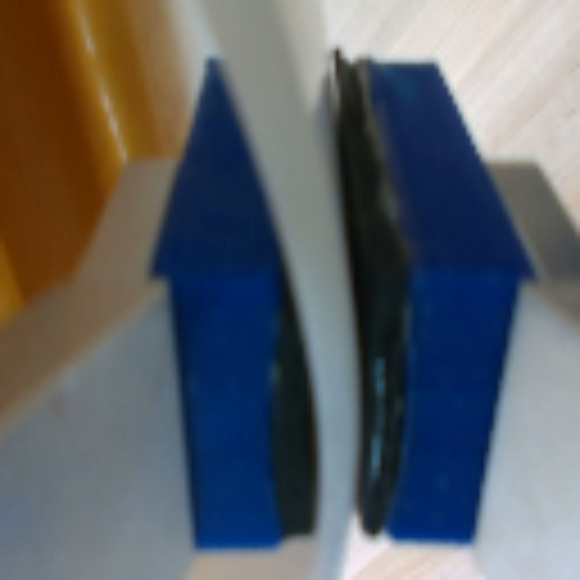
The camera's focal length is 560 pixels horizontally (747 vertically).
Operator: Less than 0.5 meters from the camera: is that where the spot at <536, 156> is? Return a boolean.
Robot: True
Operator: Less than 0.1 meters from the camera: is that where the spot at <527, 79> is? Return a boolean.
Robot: False
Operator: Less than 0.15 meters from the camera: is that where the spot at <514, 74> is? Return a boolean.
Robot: False
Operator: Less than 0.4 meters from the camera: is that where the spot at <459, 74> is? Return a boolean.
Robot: True
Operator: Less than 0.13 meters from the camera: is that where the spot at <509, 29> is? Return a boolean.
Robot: False
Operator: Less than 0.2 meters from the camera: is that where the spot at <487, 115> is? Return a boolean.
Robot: False
